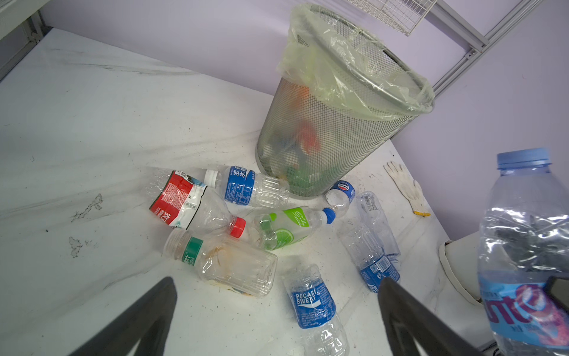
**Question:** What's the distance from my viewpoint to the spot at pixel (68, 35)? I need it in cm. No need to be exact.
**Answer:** ~43 cm

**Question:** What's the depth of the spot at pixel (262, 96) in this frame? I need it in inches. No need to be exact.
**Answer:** ~25 in

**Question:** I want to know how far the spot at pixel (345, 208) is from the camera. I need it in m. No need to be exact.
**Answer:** ~0.46 m

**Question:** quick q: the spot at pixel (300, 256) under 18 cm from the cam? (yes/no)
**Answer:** no

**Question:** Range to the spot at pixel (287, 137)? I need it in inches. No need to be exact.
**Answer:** ~15 in

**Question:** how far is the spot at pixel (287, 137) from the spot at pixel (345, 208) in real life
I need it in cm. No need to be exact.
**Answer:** ~21 cm

